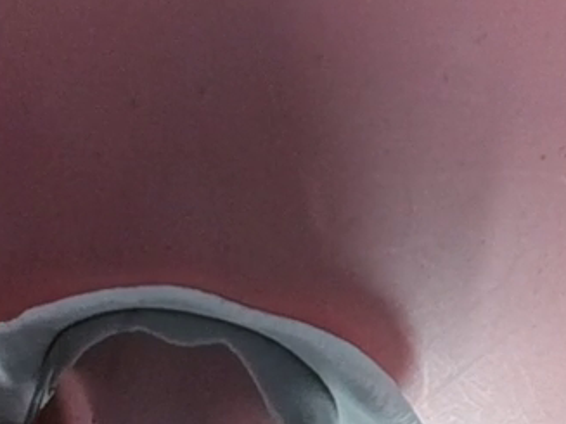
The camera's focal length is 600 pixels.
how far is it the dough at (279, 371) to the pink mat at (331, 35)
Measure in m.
0.050 m.
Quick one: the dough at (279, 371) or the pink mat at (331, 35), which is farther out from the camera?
The dough.
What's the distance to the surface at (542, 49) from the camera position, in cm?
5.7 cm.
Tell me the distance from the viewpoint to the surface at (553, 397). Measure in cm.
9.4 cm.
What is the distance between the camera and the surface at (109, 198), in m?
0.073 m.
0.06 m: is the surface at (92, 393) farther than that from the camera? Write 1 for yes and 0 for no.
1
